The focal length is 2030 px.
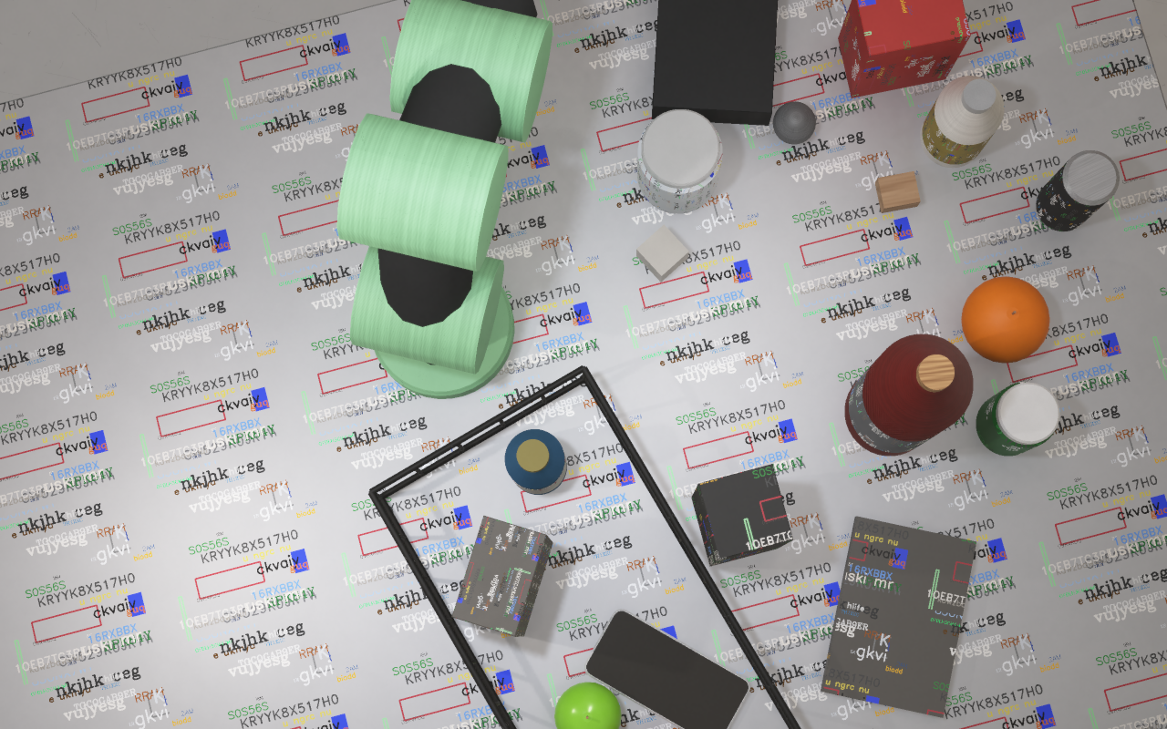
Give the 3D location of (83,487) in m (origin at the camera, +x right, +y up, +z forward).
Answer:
(-0.496, -0.122, 2.013)

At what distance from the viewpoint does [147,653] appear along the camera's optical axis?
1.990m

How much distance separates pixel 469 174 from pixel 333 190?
45.3 cm

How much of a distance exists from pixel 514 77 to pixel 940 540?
64.0cm

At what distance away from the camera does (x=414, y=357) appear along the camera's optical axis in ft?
6.071

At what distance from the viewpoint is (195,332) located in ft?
6.664

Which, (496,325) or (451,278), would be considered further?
(496,325)

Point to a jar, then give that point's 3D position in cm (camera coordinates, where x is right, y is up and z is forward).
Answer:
(678,161), at (9.0, 19.2, 192.0)

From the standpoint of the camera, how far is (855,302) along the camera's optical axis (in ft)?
6.632

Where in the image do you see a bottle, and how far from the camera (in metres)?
[536,461], 1.880 metres

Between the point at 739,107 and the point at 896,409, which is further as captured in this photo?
the point at 739,107

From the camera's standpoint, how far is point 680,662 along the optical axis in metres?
1.970

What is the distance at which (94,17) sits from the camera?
285.0cm

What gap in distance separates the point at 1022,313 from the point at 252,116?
0.792m

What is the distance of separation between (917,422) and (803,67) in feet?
1.522

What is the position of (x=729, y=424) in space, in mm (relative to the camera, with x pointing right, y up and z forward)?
(145, -59, 2008)

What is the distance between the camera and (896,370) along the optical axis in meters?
1.748

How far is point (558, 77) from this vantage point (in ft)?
6.751
